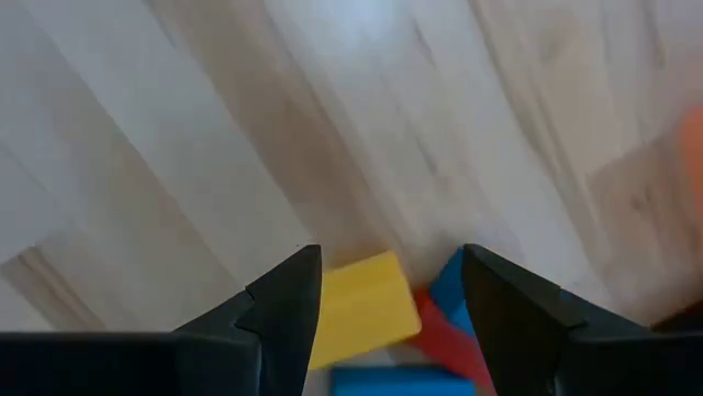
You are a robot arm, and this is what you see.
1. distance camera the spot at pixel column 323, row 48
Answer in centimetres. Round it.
around 15 centimetres
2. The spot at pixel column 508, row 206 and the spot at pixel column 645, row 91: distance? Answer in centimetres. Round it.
around 8 centimetres
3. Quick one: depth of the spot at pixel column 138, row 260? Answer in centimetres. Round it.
around 16 centimetres
